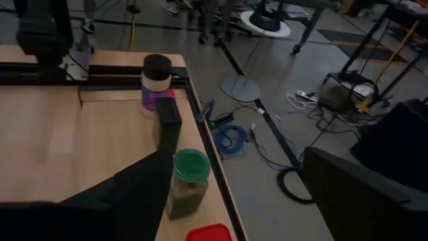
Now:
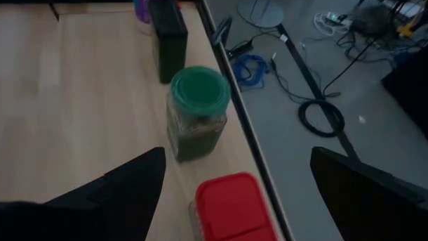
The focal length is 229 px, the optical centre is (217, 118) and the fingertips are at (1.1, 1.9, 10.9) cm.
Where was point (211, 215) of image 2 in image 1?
out of view
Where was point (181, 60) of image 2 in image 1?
[175, 141]
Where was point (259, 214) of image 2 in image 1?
out of view
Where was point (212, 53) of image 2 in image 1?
[198, 133]
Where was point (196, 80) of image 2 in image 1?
[189, 158]
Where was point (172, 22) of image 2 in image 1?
[172, 115]
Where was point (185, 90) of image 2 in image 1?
[181, 166]
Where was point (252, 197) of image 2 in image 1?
out of view
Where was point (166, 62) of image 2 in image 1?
[165, 142]
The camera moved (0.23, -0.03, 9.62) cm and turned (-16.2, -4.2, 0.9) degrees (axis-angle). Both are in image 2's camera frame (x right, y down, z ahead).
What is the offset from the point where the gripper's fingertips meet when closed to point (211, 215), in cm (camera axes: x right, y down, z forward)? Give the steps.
Match in image 1: out of view, so can't triangulate
Depth by eye ≈ 15.3 cm
Right of the camera = (x − centre x) × depth / focal length = (211 − 217) × 15.3 / 229 = -0.4 cm
Down from the camera = (y − centre y) × depth / focal length = (215 − 118) × 15.3 / 229 = 6.5 cm
From the fingertips = (right, down, depth) − fingertips = (-0.4, 6.5, 15.3) − (1.1, 1.9, 10.9) = (-1.5, 4.6, 4.4) cm
Between the fingers? no
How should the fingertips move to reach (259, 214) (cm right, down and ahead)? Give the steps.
Match in image 1: out of view, so can't triangulate
Depth by eye ≈ 15.9 cm
Right of the camera = (x − centre x) × depth / focal length = (259 − 217) × 15.9 / 229 = 2.9 cm
Down from the camera = (y − centre y) × depth / focal length = (214 − 118) × 15.9 / 229 = 6.7 cm
From the fingertips = (right, down, depth) − fingertips = (2.9, 6.7, 15.9) − (1.1, 1.9, 10.9) = (1.8, 4.8, 5.0) cm
Between the fingers? no
